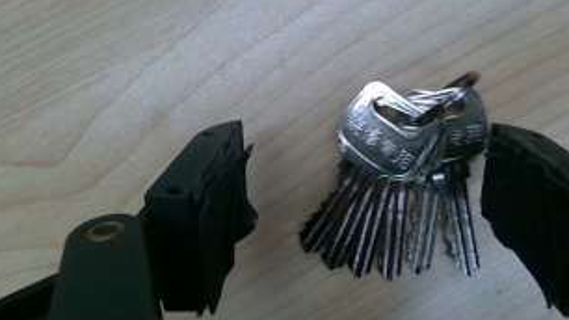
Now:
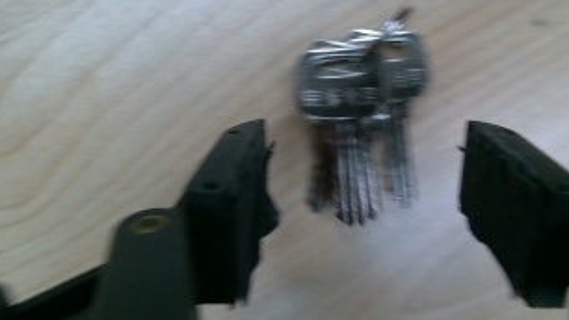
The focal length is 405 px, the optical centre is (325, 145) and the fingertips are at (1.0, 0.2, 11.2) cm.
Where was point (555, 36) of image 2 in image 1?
out of view
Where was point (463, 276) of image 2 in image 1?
out of view
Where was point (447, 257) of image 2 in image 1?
out of view
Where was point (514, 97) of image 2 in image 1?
out of view
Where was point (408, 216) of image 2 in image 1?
[472, 283]
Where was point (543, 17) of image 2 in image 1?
out of view
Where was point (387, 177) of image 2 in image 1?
[448, 241]
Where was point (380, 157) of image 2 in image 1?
[441, 220]
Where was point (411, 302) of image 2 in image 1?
out of view
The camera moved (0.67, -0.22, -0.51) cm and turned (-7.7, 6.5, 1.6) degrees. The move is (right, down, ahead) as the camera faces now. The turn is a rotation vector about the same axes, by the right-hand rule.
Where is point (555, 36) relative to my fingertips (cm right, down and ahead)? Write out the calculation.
In image 1: out of view, so can't triangulate
Depth ≈ 11.8 cm
Right of the camera = (x − centre x) × depth ÷ focal length = (555 − 325) × 11.8 ÷ 405 = 6.7 cm
Down from the camera = (y − centre y) × depth ÷ focal length = (36 − 145) × 11.8 ÷ 405 = -3.2 cm
Offset = (right, down, depth) − fingertips = (6.7, -3.2, 11.8) − (1.0, 0.2, 11.2) = (5.7, -3.4, 0.6) cm
Between the fingers? no
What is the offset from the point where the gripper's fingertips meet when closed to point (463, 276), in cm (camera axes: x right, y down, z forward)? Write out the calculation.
In image 1: out of view, so can't triangulate
Depth ≈ 13.4 cm
Right of the camera = (x − centre x) × depth ÷ focal length = (463 − 325) × 13.4 ÷ 405 = 4.6 cm
Down from the camera = (y − centre y) × depth ÷ focal length = (276 − 145) × 13.4 ÷ 405 = 4.3 cm
Offset = (right, down, depth) − fingertips = (4.6, 4.3, 13.4) − (1.0, 0.2, 11.2) = (3.6, 4.1, 2.2) cm
Between the fingers? no
